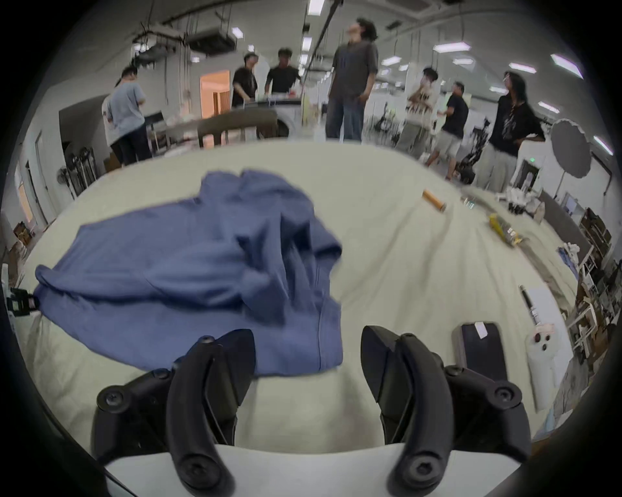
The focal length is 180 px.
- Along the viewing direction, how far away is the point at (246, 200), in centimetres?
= 29.8
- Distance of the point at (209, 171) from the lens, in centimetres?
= 33.6
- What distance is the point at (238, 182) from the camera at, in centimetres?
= 31.3
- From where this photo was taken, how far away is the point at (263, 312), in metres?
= 0.157
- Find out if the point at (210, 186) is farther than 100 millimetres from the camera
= Yes.
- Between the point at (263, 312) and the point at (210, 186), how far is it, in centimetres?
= 27.9
